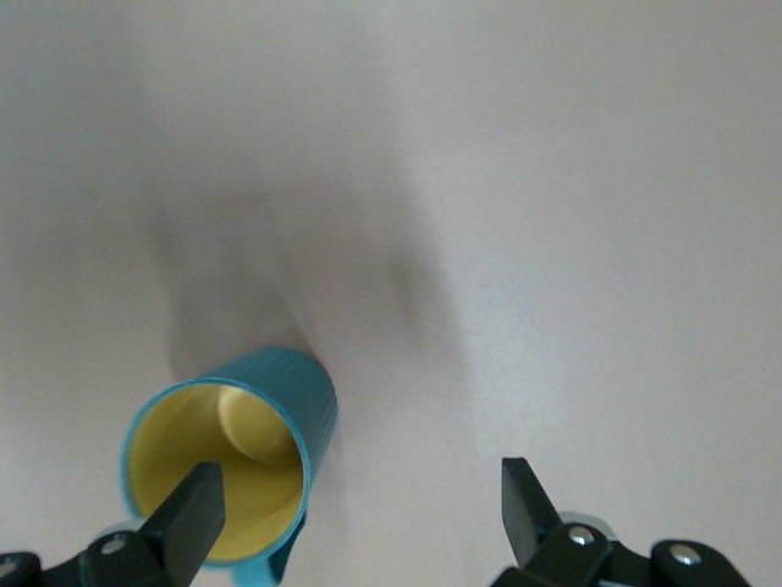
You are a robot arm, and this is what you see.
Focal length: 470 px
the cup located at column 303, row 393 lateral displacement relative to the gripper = Left 3.3 centimeters
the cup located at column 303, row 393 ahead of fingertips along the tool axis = 7.0 centimeters
